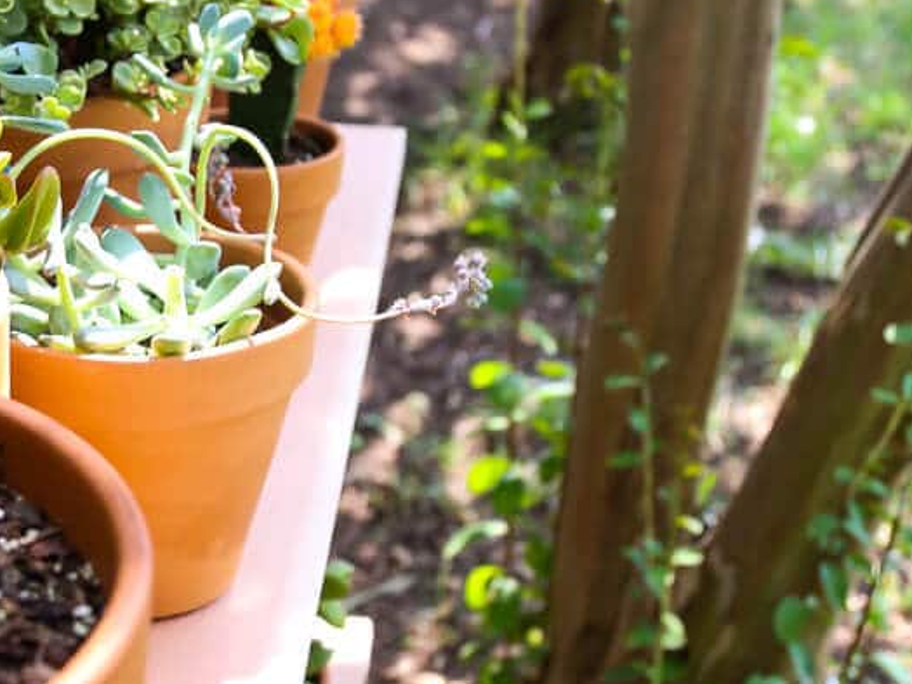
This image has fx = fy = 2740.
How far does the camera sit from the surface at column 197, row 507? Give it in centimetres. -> 84.0
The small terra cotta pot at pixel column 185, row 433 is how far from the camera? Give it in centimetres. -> 82.0
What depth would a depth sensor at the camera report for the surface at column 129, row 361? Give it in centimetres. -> 81.2
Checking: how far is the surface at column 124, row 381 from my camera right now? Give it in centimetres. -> 81.3
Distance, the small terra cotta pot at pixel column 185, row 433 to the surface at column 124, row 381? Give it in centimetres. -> 2.5
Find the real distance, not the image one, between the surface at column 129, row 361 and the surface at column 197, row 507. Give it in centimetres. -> 5.7
